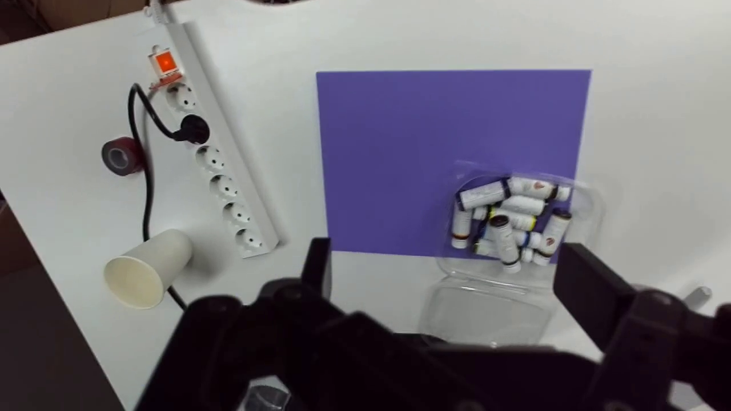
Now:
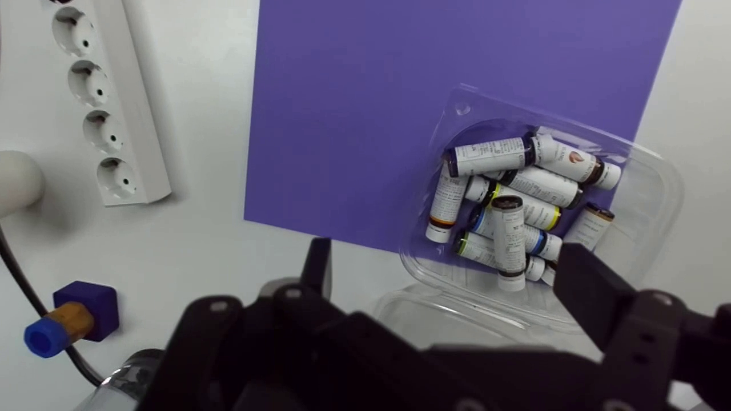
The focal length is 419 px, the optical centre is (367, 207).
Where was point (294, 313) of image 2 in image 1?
on the gripper
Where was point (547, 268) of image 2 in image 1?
[535, 253]
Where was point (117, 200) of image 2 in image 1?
[249, 253]
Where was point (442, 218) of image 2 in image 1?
[460, 233]
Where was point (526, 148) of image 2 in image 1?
[505, 188]
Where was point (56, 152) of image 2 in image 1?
[198, 227]
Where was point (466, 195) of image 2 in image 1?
[473, 217]
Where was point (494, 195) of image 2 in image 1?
[491, 215]
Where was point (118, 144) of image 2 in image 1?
[245, 219]
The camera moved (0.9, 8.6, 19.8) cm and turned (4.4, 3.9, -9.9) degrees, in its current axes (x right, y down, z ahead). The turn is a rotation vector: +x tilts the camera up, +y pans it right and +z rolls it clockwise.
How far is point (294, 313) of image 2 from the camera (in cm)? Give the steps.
In image 1: it moves with the camera, so can't triangulate
Depth ≈ 10.7 cm
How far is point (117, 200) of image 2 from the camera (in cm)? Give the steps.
In image 1: (249, 253)
Lens distortion: small
Without the rotation = (249, 253) rotated by (-4.4, -3.9, 9.9) degrees = (207, 263)
Disparity in x = 207 - 117 = 90 px
Pixels from centre = 207 - 367 = -160 px
Depth = (focal length × move right - pixels from centre × move ahead) / disparity = (419 × 0.9 - (-160) × 19.8) / 90 = (377.1 - (-3168)) / 90 = 3545.1 / 90 = 39.4 cm
